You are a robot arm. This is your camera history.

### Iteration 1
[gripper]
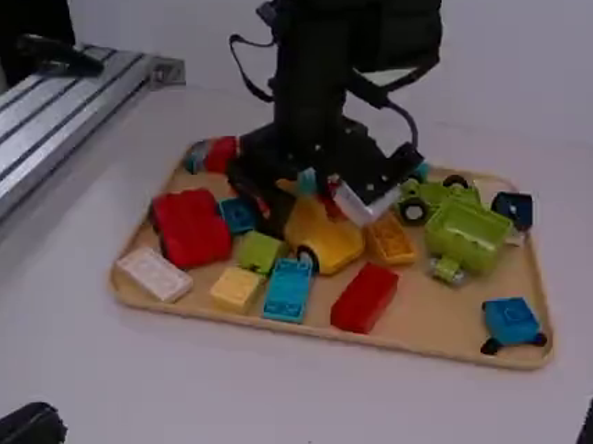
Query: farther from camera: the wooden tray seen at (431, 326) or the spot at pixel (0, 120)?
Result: the spot at pixel (0, 120)
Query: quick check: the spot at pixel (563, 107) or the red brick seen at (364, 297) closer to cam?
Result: the red brick seen at (364, 297)

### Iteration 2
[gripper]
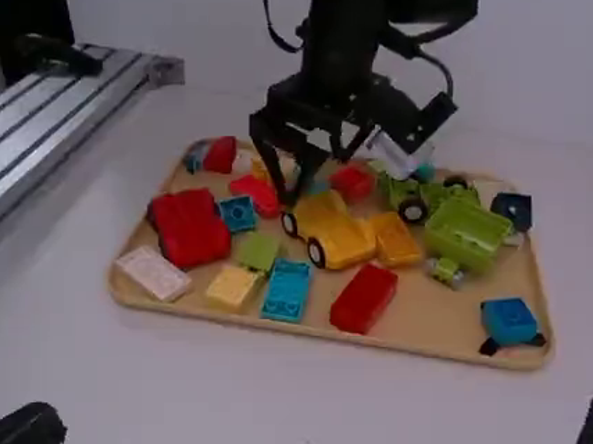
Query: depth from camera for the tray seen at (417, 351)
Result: 43 centimetres
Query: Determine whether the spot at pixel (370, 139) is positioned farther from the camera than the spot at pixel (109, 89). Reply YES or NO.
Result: NO
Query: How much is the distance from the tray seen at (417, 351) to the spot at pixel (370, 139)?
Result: 17 centimetres
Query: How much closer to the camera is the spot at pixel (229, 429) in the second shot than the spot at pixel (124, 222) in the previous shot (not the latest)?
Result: 17 centimetres
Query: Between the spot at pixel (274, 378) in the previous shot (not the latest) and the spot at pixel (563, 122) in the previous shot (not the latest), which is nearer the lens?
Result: the spot at pixel (274, 378) in the previous shot (not the latest)
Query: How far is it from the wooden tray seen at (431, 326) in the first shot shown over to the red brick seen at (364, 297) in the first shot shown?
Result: 6 centimetres
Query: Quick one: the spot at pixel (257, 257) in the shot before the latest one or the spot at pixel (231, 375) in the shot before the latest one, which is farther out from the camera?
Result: the spot at pixel (257, 257) in the shot before the latest one
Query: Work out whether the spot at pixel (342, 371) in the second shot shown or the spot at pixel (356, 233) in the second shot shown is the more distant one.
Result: the spot at pixel (356, 233) in the second shot shown
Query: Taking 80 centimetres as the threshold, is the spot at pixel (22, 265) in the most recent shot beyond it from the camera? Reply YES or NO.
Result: NO
